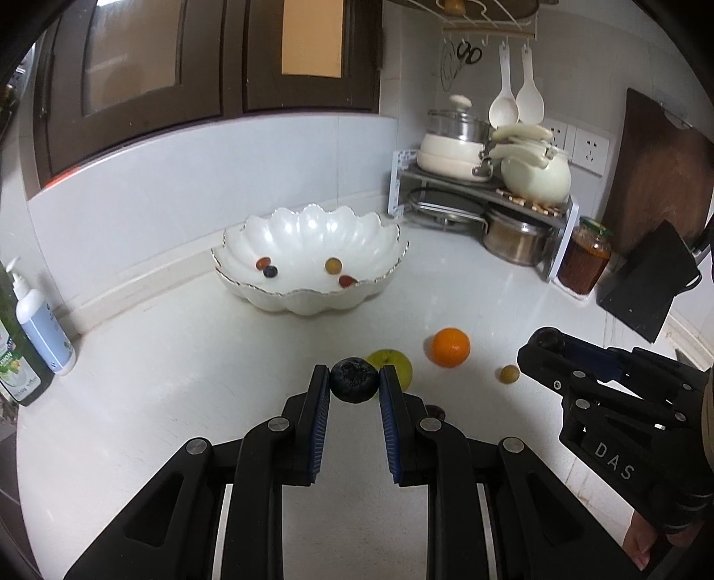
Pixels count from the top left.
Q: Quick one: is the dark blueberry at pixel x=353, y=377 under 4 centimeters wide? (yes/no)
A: yes
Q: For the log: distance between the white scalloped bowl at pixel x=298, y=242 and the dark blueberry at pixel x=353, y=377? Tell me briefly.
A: About 41.0 centimeters, straight-line.
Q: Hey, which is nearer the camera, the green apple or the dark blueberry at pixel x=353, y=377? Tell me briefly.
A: Closer: the dark blueberry
